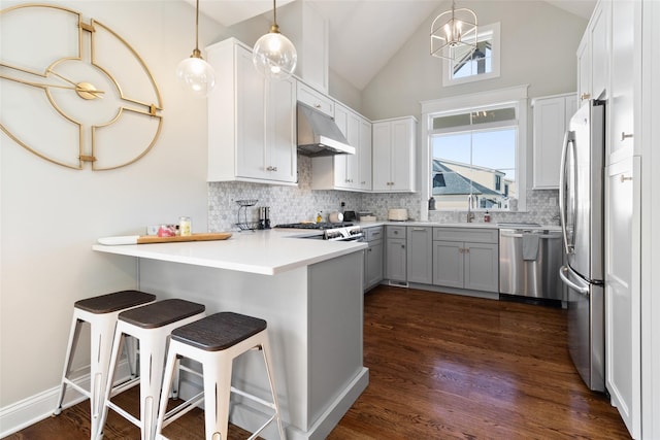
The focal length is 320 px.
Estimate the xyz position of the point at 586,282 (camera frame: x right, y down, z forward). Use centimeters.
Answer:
(159, 39, 199)

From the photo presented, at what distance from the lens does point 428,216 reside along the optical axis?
16.3 feet

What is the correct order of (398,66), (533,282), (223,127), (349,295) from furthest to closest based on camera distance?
(398,66)
(533,282)
(223,127)
(349,295)

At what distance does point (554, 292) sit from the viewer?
11.8 feet

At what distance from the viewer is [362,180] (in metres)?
4.74

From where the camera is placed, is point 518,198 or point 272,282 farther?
point 518,198

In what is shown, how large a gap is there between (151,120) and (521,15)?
4765mm

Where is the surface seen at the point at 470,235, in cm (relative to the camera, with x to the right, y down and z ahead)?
(178, 20, 404)

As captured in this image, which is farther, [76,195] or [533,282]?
[533,282]

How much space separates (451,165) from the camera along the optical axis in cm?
492

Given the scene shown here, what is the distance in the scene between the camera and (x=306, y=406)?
151 centimetres

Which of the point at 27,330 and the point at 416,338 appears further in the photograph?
the point at 416,338

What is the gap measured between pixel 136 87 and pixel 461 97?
4.16 m

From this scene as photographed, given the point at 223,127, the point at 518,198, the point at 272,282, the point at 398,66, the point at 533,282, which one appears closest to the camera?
the point at 272,282

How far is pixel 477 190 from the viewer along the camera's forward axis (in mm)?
4730

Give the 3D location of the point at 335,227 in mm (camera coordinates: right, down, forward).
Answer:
(61, 78, 3471)

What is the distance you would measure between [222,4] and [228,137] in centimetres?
102

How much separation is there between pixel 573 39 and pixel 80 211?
5426mm

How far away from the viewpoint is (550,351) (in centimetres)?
251

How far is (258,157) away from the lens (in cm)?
276

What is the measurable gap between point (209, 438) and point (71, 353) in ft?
3.53

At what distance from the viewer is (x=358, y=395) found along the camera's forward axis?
1.93 m

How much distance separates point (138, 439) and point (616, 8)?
3.37m
